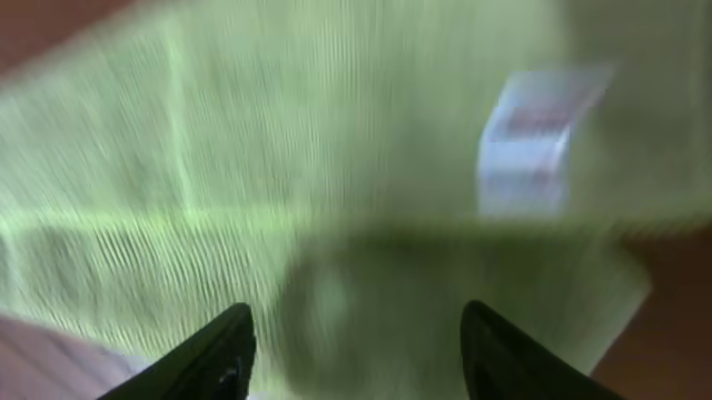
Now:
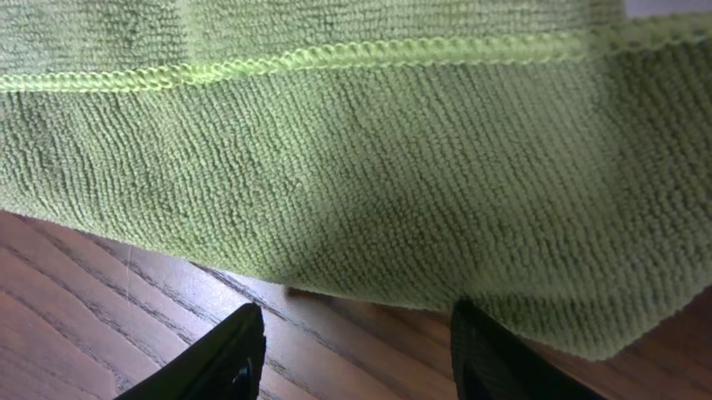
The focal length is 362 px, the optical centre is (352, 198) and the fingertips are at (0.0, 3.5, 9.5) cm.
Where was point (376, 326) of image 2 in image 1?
out of view
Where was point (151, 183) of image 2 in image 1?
[147, 305]
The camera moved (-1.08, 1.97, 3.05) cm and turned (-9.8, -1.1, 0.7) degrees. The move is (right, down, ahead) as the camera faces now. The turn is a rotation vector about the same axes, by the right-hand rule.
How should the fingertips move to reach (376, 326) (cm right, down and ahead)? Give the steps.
Match in image 1: out of view, so can't triangulate
Depth by eye ≈ 10.8 cm
Right of the camera = (x - centre x) * depth / focal length = (376 - 352) * 10.8 / 362 = 0.7 cm
Down from the camera = (y - centre y) * depth / focal length = (326 - 198) * 10.8 / 362 = 3.8 cm
From the fingertips = (right, down, depth) - fingertips = (0.7, 3.8, 10.8) - (0.0, 3.5, 9.5) = (0.7, 0.3, 1.3) cm
Is that point where the fingertips would close? maybe
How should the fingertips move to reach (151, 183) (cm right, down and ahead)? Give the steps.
Match in image 1: (147, 305)
Lens distortion: small
Corrected for the turn = (147, 305) rotated by (9.8, 1.1, -0.7) degrees = (164, 242)
Shift in y = 242 - 183 = 59 px
Pixels from centre = 242 - 198 = 44 px
Depth = (focal length * move down - pixels from centre * move ahead) / shift = (362 * 1.97 - 44 * 3.05) / 59 = (713.14 - 134.2) / 59 = 578.94 / 59 = 9.8 cm
Right of the camera = (x - centre x) * depth / focal length = (151 - 352) * 9.8 / 362 = -5.4 cm
Down from the camera = (y - centre y) * depth / focal length = (183 - 198) * 9.8 / 362 = -0.4 cm
From the fingertips = (right, down, depth) - fingertips = (-5.4, -0.4, 9.8) - (0.0, 3.5, 9.5) = (-5.4, -3.9, 0.3) cm
Is that point where the fingertips would close? no
